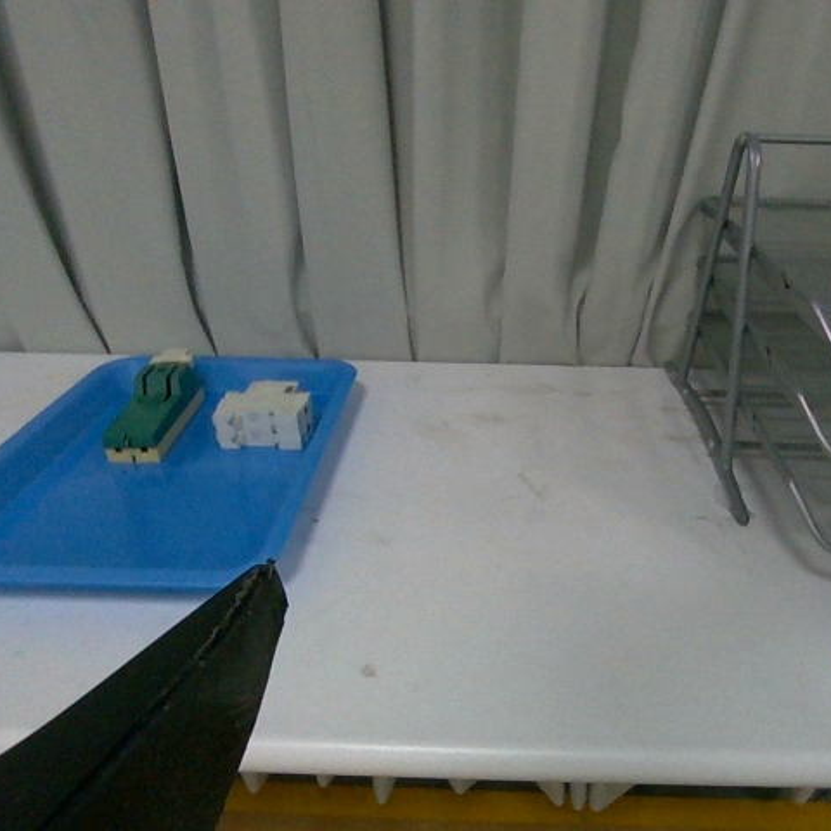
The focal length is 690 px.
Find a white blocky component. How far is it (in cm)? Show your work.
Pixel: (267, 419)
Edges: (213, 413), (312, 416)
Size in pixels = sqrt((312 - 213)**2 + (416 - 413)**2) = 99 px
True size ~ 8.3 cm
Depth = focal length * true size / size in pixels = 690 * 8.3 / 99 = 57.8 cm
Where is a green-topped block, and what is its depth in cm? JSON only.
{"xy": [151, 407], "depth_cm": 61.0}
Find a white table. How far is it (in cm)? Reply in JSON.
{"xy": [525, 573], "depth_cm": 48.0}
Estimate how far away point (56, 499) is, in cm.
54.4
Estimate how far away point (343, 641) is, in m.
0.425
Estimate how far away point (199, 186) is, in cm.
64.2
